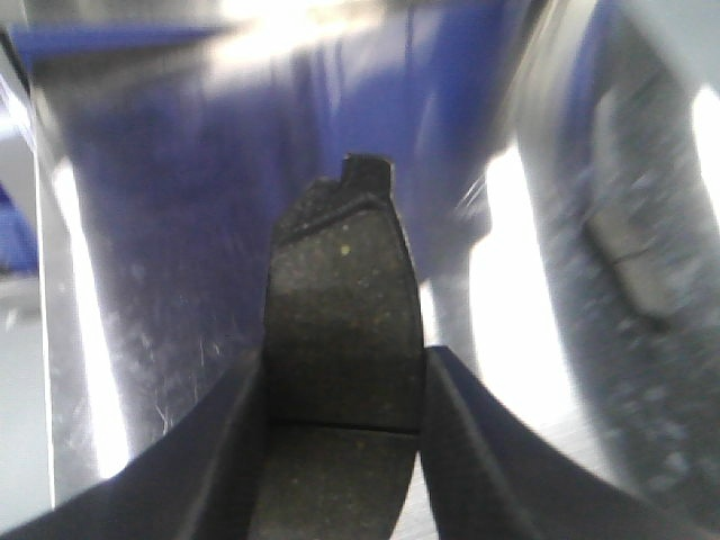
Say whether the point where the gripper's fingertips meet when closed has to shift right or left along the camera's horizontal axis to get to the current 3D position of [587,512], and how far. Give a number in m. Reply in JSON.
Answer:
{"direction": "right", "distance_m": 0.027}

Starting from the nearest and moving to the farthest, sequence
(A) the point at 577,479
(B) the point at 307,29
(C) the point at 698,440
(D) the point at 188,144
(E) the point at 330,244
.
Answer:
(A) the point at 577,479, (E) the point at 330,244, (C) the point at 698,440, (D) the point at 188,144, (B) the point at 307,29

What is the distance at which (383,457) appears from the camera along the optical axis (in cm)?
11.6

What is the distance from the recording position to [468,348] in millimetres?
387

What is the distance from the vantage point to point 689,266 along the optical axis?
0.442 metres

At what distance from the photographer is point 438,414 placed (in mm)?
103

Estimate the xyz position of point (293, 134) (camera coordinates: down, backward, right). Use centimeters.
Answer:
(-9.5, -47.6, -4.7)

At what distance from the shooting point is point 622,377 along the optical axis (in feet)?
1.275

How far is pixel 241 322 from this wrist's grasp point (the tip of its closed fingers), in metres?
0.272

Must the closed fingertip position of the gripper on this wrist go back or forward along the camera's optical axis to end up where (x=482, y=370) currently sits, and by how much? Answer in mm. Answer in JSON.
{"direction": "forward", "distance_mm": 260}

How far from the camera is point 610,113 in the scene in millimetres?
526

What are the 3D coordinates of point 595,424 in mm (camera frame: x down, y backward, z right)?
(119, -370, 163)

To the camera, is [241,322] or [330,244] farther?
[241,322]

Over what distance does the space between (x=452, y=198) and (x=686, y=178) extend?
214 millimetres

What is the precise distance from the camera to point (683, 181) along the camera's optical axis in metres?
0.488

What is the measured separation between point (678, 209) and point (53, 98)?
1.755ft

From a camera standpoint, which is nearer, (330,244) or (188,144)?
(330,244)

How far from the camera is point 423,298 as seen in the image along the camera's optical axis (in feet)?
1.313

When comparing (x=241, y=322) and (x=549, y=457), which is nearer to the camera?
(x=549, y=457)

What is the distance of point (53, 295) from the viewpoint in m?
0.382

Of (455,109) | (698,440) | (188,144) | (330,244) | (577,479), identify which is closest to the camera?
(577,479)

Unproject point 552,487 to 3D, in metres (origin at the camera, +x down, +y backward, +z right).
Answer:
(0.030, -0.070, 0.026)

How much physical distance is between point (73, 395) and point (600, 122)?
0.485 m

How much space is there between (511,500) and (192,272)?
0.355m

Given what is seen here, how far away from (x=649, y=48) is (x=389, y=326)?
59.9 centimetres

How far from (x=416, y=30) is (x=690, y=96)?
0.896ft

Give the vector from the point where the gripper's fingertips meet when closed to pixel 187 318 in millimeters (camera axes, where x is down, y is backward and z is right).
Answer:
(20, -259, -110)
